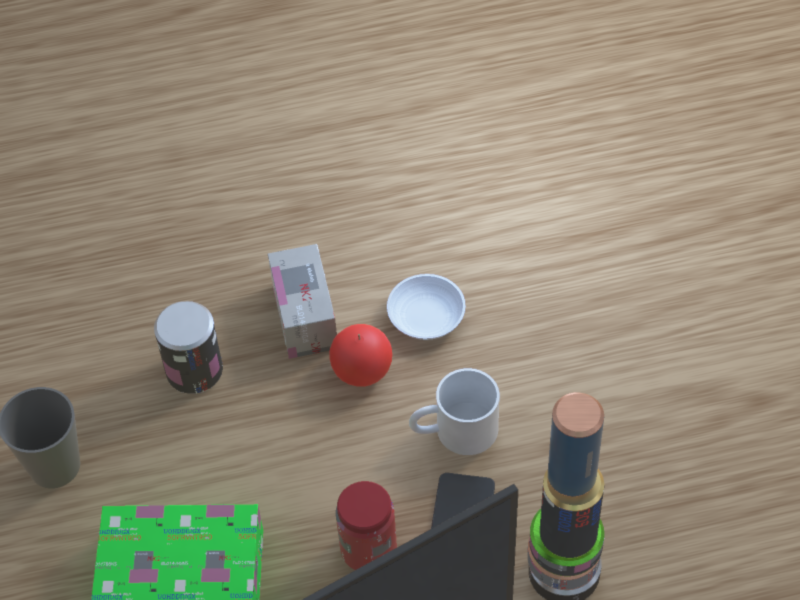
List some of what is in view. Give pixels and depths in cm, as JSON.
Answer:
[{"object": "bowl", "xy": [426, 306], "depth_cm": 225.2}]

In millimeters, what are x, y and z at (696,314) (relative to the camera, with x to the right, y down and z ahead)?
(389, 19, 2236)

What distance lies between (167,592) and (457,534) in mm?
492

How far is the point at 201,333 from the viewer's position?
2.111 metres

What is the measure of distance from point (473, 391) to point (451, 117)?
485 mm

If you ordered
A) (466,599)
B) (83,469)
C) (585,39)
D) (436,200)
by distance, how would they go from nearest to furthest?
(466,599) < (83,469) < (436,200) < (585,39)

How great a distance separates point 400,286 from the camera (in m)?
2.248

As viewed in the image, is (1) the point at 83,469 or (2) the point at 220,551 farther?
(1) the point at 83,469

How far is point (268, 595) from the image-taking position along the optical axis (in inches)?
79.71

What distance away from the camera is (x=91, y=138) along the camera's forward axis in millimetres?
2444

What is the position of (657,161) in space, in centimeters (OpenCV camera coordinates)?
(36.0, -19.4, 238.7)

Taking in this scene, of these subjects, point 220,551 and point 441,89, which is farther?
point 441,89

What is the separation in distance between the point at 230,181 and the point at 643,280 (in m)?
0.591

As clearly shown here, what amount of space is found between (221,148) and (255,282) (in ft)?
0.799

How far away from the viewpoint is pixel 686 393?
216.7cm

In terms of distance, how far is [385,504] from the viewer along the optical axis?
1961 mm

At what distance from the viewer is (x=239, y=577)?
1965mm

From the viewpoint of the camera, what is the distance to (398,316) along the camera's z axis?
2.239 metres
